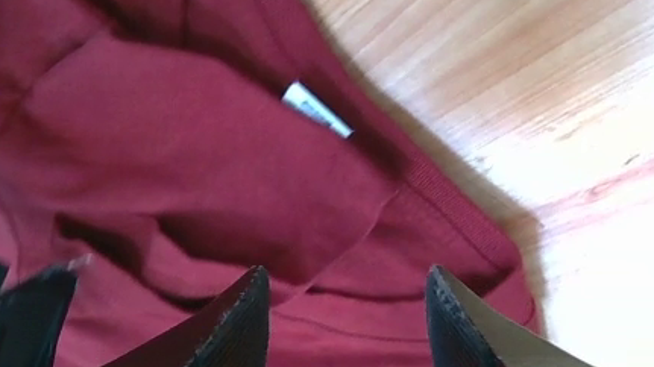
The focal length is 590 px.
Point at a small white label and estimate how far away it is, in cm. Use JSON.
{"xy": [319, 111], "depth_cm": 19.7}
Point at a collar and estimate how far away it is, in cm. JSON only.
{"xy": [345, 290], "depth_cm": 23.7}
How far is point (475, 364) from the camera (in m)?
0.093
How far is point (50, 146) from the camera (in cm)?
24.5
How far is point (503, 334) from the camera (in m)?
0.099
